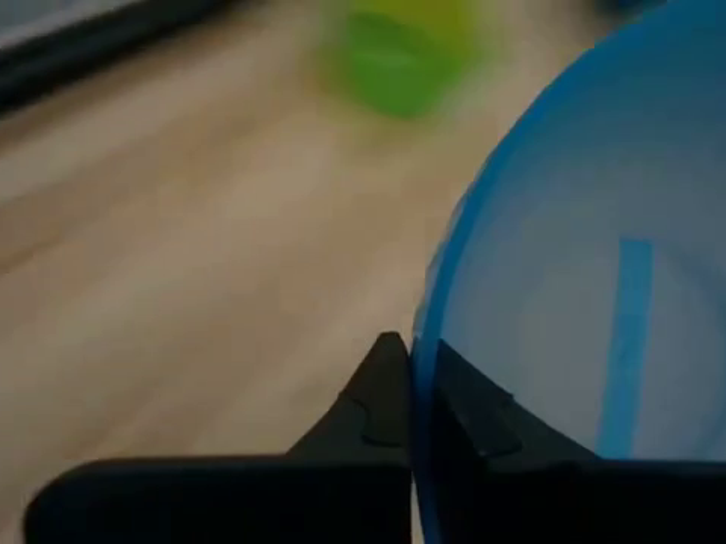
Query: What's the depth of the spot at pixel column 307, row 44 in this frame?
Result: Relative to the camera, the spot at pixel column 307, row 44 sits at a depth of 32.0 centimeters.
Query: Tell me which of the spot at pixel column 410, row 265 and the spot at pixel column 433, row 482 sits nearer to the lens.
Result: Looking at the spot at pixel column 410, row 265 and the spot at pixel column 433, row 482, the camera sits closer to the spot at pixel column 433, row 482.
Query: At what distance from the camera does the spot at pixel column 3, row 514 appear?
Result: The spot at pixel column 3, row 514 is at a depth of 18.7 centimeters.
Query: So how far away from us is the spot at pixel column 312, row 302 in this picture?
Result: The depth of the spot at pixel column 312, row 302 is 25.9 centimeters.
Query: please estimate depth for the spot at pixel column 716, row 52
Result: From the look of it, the spot at pixel column 716, row 52 is 11.9 centimeters from the camera.
Query: Say the depth of the spot at pixel column 708, row 52.
Result: Looking through the camera, the spot at pixel column 708, row 52 is about 11.9 centimeters away.
Query: how far between the spot at pixel column 307, row 44 and the spot at pixel column 3, row 514
Result: The 3D distance between the spot at pixel column 307, row 44 and the spot at pixel column 3, row 514 comes to 29.2 centimeters.
Query: What's the 3D distance the spot at pixel column 312, row 302 to the spot at pixel column 708, row 52?
Result: As the crow flies, the spot at pixel column 312, row 302 to the spot at pixel column 708, row 52 is 19.4 centimeters.
